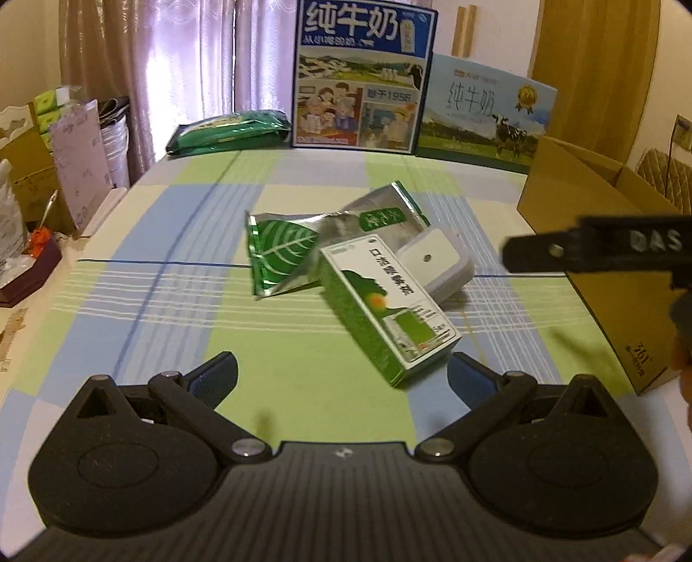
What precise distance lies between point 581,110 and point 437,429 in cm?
88.0

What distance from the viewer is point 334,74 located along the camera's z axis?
446 mm

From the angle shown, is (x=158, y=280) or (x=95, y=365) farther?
(x=158, y=280)

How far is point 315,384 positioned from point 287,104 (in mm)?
1363

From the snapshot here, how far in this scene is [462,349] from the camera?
0.25 metres

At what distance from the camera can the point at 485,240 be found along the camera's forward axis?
369 millimetres

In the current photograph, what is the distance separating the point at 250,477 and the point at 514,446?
54 mm

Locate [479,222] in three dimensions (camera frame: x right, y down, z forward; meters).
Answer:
(0.180, -0.072, 0.400)

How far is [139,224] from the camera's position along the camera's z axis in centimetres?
33.2

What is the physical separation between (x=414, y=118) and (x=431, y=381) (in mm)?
456

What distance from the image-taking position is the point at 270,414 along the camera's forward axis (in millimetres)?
194

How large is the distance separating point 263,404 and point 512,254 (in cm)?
17.6

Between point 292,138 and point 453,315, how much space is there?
411 millimetres

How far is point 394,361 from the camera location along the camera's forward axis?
0.668 ft

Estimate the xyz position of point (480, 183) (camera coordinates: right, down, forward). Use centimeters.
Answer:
(23.0, -15.9, 49.8)

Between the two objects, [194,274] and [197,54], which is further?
[197,54]

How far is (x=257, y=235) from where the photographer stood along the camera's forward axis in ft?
0.93

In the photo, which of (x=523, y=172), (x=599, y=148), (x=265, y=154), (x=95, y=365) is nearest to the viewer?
(x=95, y=365)

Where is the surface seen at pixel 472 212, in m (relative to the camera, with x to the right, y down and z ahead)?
(0.179, -0.089, 0.419)

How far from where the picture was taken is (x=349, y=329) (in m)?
0.25

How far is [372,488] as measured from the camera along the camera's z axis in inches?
1.94

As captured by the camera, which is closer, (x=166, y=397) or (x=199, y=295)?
(x=166, y=397)

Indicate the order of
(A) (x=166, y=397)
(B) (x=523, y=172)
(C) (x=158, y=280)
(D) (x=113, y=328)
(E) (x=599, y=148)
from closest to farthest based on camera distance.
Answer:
(A) (x=166, y=397) < (D) (x=113, y=328) < (C) (x=158, y=280) < (B) (x=523, y=172) < (E) (x=599, y=148)
